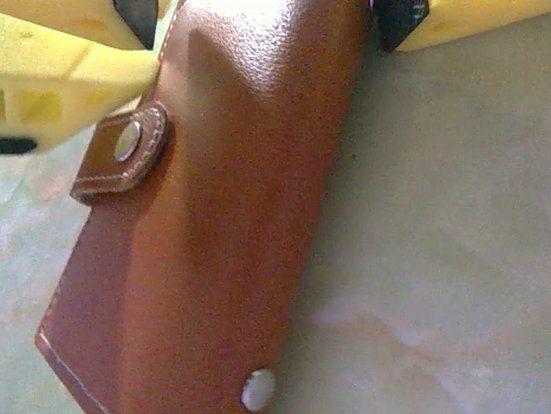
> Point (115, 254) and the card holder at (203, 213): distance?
2.5 cm
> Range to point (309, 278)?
8.8 cm
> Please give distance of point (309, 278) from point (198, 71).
5.0 cm
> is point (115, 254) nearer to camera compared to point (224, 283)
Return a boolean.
False
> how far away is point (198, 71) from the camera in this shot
10.0 cm
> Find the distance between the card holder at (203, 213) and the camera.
8.1 cm
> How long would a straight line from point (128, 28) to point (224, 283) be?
4.6 cm
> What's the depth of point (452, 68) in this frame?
8.2 cm
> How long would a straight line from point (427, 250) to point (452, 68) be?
3.3 cm
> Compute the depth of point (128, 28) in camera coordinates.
7.9 cm
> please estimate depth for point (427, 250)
7.5 cm
